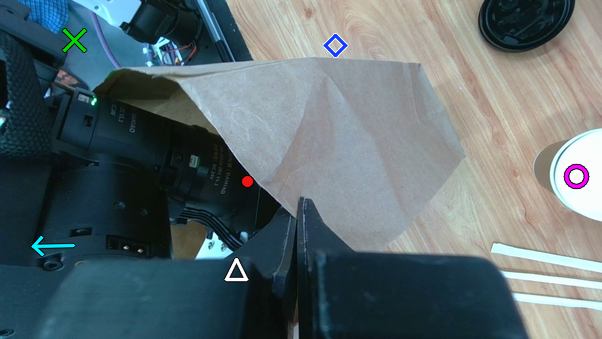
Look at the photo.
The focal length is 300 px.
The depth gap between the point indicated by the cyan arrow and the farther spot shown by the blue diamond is 364mm.
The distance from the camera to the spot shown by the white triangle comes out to 35mm.
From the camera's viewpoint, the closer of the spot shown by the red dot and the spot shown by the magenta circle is the spot shown by the red dot.
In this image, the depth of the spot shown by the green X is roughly 648mm.
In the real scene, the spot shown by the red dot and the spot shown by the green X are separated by 698mm, point to point.
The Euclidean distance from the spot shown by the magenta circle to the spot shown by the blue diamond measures 335mm.
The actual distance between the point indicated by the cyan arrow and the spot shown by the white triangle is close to 103mm.
